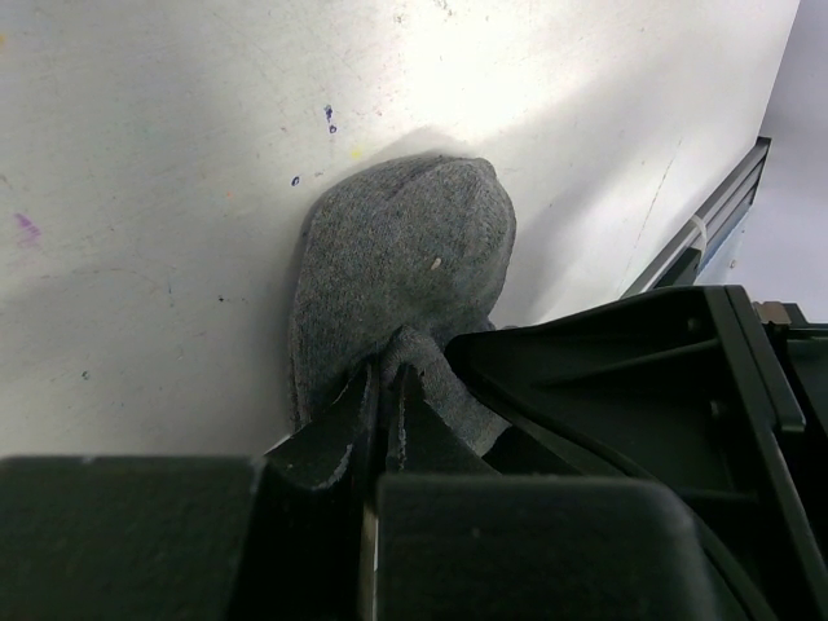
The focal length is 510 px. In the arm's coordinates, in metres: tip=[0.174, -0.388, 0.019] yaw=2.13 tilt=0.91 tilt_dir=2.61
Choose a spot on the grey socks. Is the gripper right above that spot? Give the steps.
Grey socks: at (401, 246)
Where the gripper would land: (392, 373)
Error right in the picture: about 0.001 m
Error up in the picture: about 0.041 m
Picture right, in the arm's axes = (cos(yaw), sin(yaw)) = (cos(2.13), sin(2.13)) = (-0.531, 0.848)
Picture up, in the arm's axes = (-sin(yaw), cos(yaw)) = (-0.848, -0.531)
Move = error right * picture right + error up * picture up = 0.001 * (-0.531, 0.848) + 0.041 * (-0.848, -0.531) = (-0.035, -0.021) m
New position = tip + move = (0.174, -0.388) + (-0.035, -0.021) = (0.139, -0.409) m
Length of the move = sqrt((-0.035)^2 + (-0.021)^2) = 0.041 m
Lined up (within 0.02 m)? 0.041 >= 0.02, so no
